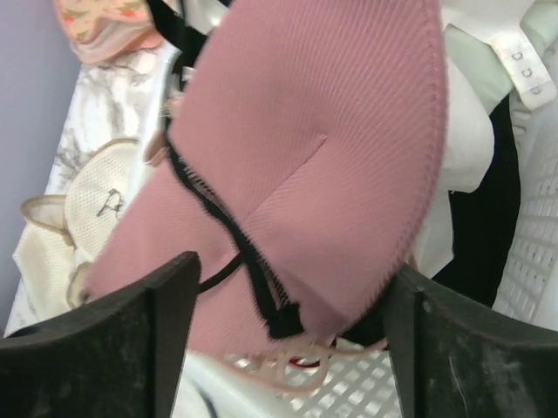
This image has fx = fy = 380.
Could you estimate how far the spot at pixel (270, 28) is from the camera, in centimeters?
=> 13.7 cm.
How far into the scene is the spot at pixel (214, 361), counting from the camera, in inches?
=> 8.5 in.
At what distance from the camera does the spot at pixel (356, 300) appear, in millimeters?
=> 135 mm.
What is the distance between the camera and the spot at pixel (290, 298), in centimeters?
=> 16.0 cm.
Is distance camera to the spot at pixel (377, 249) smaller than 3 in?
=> No.
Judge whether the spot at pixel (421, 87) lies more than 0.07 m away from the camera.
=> Yes.
